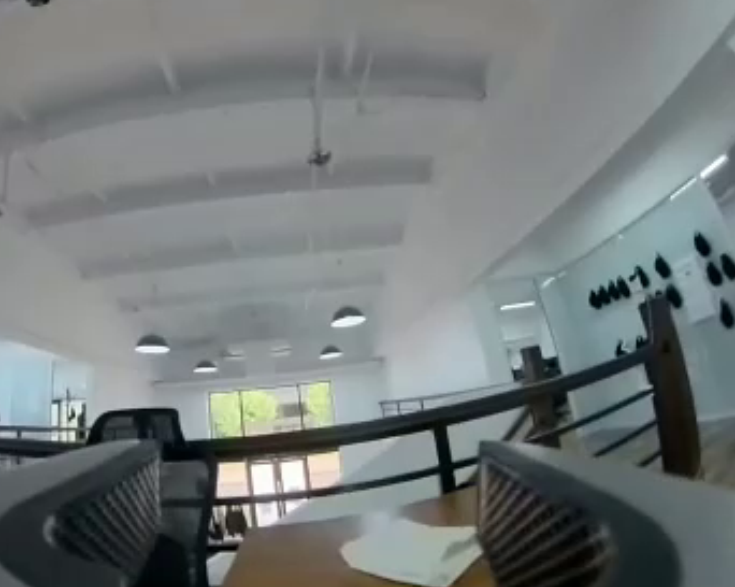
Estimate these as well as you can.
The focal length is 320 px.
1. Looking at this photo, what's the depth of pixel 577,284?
491.7cm
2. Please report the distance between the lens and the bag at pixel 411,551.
62.1cm
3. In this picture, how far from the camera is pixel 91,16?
146.0cm
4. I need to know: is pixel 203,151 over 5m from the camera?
No
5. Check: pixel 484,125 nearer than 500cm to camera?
Yes
